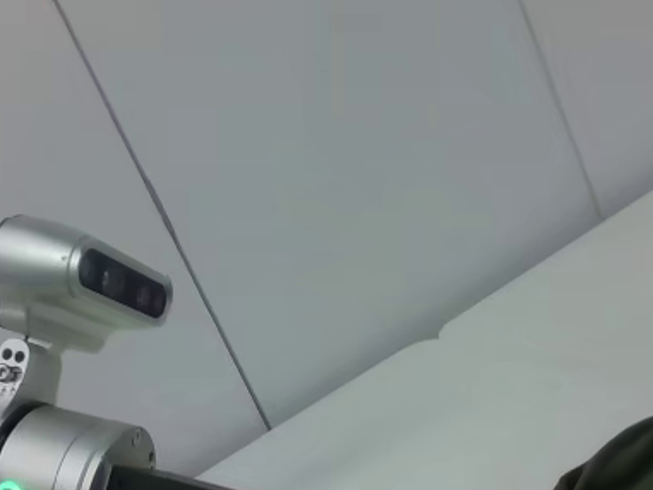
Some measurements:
Which lies at a shorter distance from the camera: the surface at column 131, row 84 or the surface at column 11, row 487?
A. the surface at column 131, row 84 B. the surface at column 11, row 487

B. the surface at column 11, row 487

Tell me how far into the scene the surface at column 362, row 203 sits, measured from the camera.
A. 909 mm B. 1549 mm C. 313 mm D. 533 mm

A. 909 mm

Estimate how far from the lens the surface at column 59, row 257 is.
A. 422 mm B. 148 mm C. 250 mm

A. 422 mm

What distance separates the surface at column 11, row 487 from the surface at column 59, row 257?
A. 94 mm B. 43 mm

A. 94 mm

If I'm looking through this camera, how far away is the surface at column 453, row 477?
A. 367 mm B. 645 mm

B. 645 mm

Where along the depth axis is the surface at column 48, row 57, counting from the camera?
A. 787 mm B. 440 mm

A. 787 mm

Camera distance of the surface at column 251, row 244?
A. 868 mm B. 399 mm C. 1886 mm D. 4098 mm

A. 868 mm

